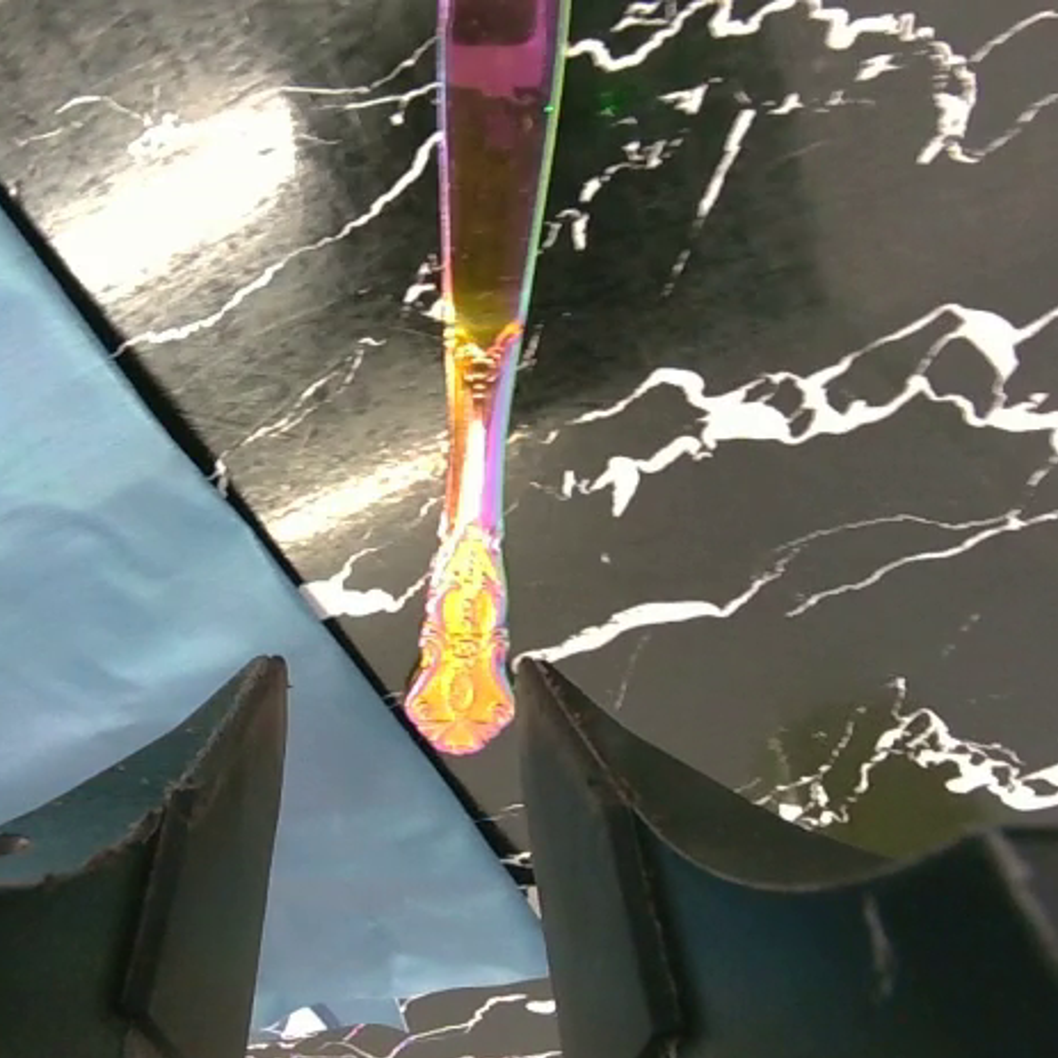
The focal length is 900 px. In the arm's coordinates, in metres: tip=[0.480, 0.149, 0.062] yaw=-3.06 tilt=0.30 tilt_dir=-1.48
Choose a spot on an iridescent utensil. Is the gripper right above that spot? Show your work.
Iridescent utensil: pixel (503, 46)
Spot straight below the gripper: (400, 521)
Gap right in the picture ≈ 0.016 m
Gap up in the picture ≈ 0.090 m
Picture right, in the arm's axes = (cos(yaw), sin(yaw)) = (cos(-3.06), sin(-3.06)) = (-0.997, -0.082)
Picture up, in the arm's axes = (-sin(yaw), cos(yaw)) = (0.082, -0.997)
Move = gap right × picture right + gap up × picture up = 0.016 × (-0.997, -0.082) + 0.090 × (0.082, -0.997) = (-0.009, -0.091) m
Target = tip + move = (0.480, 0.149) + (-0.009, -0.091) = (0.471, 0.058) m
Length of the move = √((-0.009)² + (-0.091)²) = 0.091 m
Lined up (within 0.02 m)? 0.091 ≥ 0.02, so no
